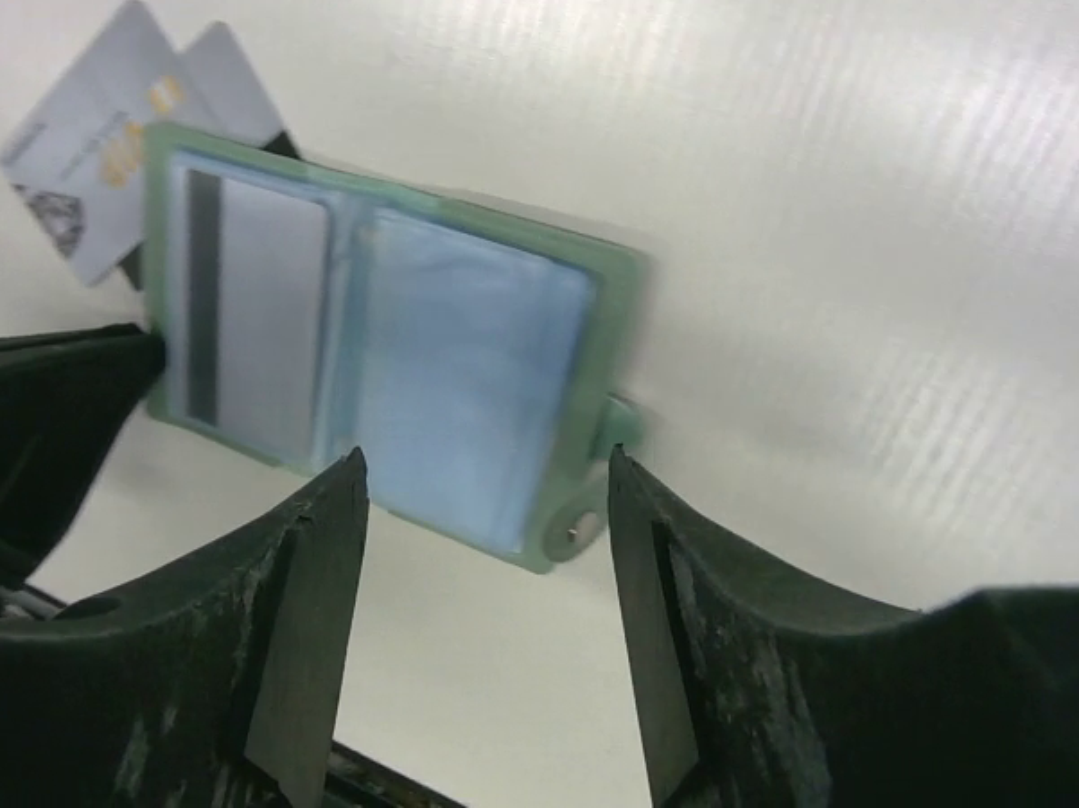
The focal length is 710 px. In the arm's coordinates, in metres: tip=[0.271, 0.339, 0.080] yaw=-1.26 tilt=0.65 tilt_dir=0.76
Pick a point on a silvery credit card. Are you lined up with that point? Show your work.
Silvery credit card: pixel (72, 160)
Where the gripper would land, going straight down: (560, 387)
Error right in the picture ≈ -0.165 m
Error up in the picture ≈ 0.067 m
Picture right, in the arm's axes = (cos(yaw), sin(yaw)) = (cos(-1.26), sin(-1.26)) = (0.306, -0.952)
Picture up, in the arm's axes = (-sin(yaw), cos(yaw)) = (0.952, 0.306)
Move = error right × picture right + error up × picture up = -0.165 × (0.306, -0.952) + 0.067 × (0.952, 0.306) = (0.013, 0.178) m
Goal = tip + move = (0.271, 0.339) + (0.013, 0.178) = (0.284, 0.517) m
Distance to move = √(0.013² + 0.178²) = 0.178 m
Lined up (within 0.02 m)? 0.178 ≥ 0.02, so no
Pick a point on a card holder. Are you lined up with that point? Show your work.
Card holder: pixel (336, 309)
Where the gripper would land, going straight down: (560, 387)
Error right in the picture ≈ -0.071 m
Error up in the picture ≈ 0.021 m
Picture right, in the arm's axes = (cos(yaw), sin(yaw)) = (cos(-1.26), sin(-1.26)) = (0.306, -0.952)
Picture up, in the arm's axes = (-sin(yaw), cos(yaw)) = (0.952, 0.306)
Move = error right × picture right + error up × picture up = -0.071 × (0.306, -0.952) + 0.021 × (0.952, 0.306) = (-0.002, 0.074) m
Goal = tip + move = (0.271, 0.339) + (-0.002, 0.074) = (0.269, 0.413) m
Distance to move = √((-0.002)² + 0.074²) = 0.074 m
Lined up (within 0.02 m)? 0.074 ≥ 0.02, so no
